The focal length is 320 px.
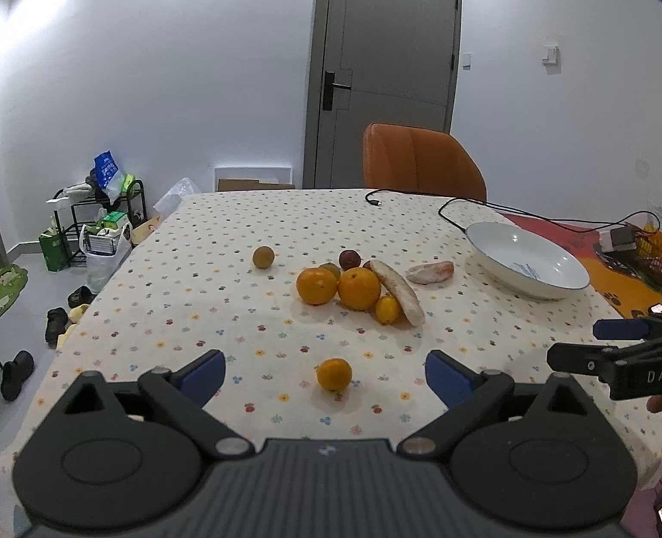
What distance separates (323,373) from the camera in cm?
21.6

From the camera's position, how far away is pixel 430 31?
1.47 metres

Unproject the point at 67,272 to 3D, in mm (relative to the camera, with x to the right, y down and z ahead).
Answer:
(-1752, 9, 1589)

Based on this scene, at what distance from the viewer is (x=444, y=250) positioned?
0.46m

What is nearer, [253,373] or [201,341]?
[253,373]

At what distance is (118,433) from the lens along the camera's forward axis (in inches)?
2.08

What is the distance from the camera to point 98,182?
140.4 cm

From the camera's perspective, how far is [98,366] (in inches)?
8.10

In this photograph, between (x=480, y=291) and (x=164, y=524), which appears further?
(x=480, y=291)

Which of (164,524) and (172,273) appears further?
(172,273)

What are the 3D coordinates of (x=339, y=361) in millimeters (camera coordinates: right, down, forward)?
(7, 66, 222)

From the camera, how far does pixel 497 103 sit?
1292mm

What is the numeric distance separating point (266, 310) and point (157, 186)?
181.4 centimetres

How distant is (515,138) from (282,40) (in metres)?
1.32

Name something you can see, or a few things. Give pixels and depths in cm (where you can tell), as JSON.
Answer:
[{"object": "bench", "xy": [192, 291], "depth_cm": 31.7}, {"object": "small round orange mandarin", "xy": [333, 373], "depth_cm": 21.5}, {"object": "small yellow-orange citrus", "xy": [388, 309], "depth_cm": 29.0}, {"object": "black cable", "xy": [417, 194]}, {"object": "dark red round fruit", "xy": [350, 258], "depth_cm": 37.5}, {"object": "orange upholstered chair", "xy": [419, 161], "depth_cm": 88.8}]

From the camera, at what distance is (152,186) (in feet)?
5.58

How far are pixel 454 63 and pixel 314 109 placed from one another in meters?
0.94

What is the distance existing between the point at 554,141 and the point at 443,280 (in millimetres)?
1094
